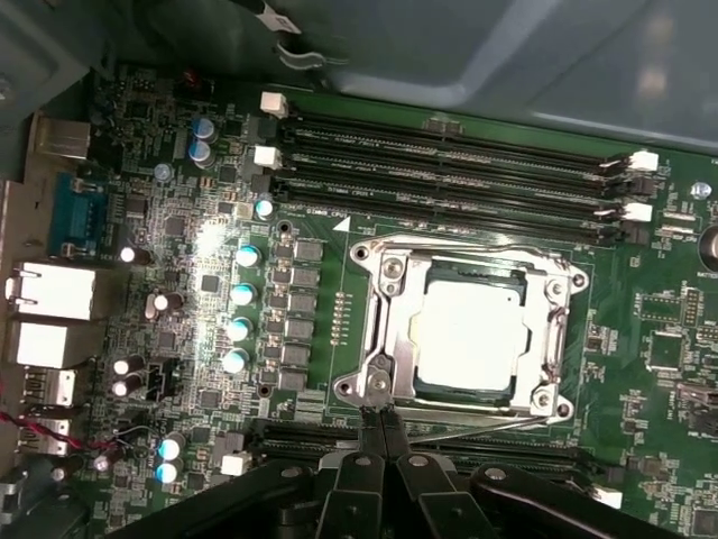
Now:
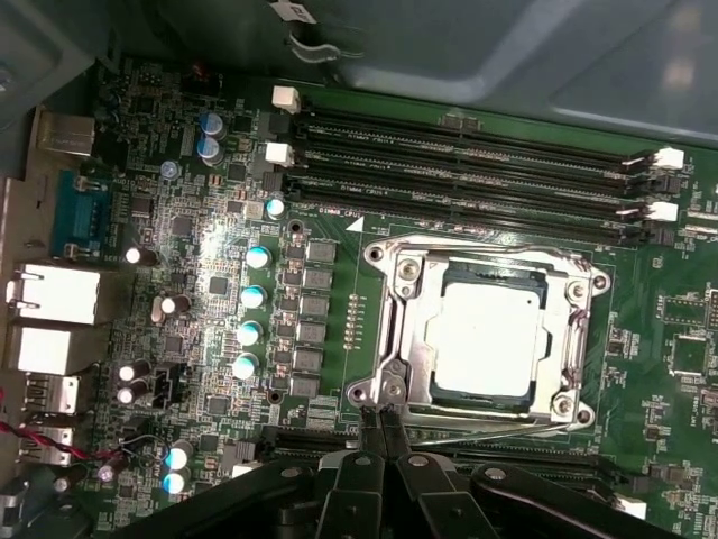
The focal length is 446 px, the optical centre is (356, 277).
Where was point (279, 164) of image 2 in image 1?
[268, 167]
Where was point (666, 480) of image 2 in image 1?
[643, 471]
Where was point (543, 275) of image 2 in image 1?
[523, 273]
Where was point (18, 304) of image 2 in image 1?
[17, 301]
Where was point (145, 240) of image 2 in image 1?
[139, 240]
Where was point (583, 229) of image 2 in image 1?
[562, 229]
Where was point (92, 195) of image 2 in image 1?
[88, 197]
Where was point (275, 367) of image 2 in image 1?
[264, 362]
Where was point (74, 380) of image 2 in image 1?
[71, 373]
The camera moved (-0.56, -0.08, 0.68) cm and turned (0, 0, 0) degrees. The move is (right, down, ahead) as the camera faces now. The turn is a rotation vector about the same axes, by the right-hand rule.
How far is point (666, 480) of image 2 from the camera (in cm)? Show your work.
Match in image 1: (643, 471)
Lens distortion: small
Corrected for the turn = (643, 471) rotated by (0, 0, 0) degrees = (643, 471)
Shift in x = 643 − 666 = -23 px
Pixels from centre = 643 − 356 = 287 px
Depth = (focal length × move right − pixels from centre × move ahead) / shift = (446 × (-0.56) − 287 × 0.68) / (-23) = (-249.76 − 195.16) / (-23) = -444.92 / (-23) = 19.3 cm
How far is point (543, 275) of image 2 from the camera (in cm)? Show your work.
Match in image 1: (523, 273)
Lens distortion: small
Corrected for the turn = (523, 273) rotated by (0, 0, 0) degrees = (523, 273)
Shift in x = 523 − 543 = -20 px
Pixels from centre = 523 − 356 = 167 px
Depth = (focal length × move right − pixels from centre × move ahead) / shift = (446 × (-0.56) − 167 × 0.68) / (-20) = (-249.76 − 113.56) / (-20) = -363.32 / (-20) = 18.2 cm
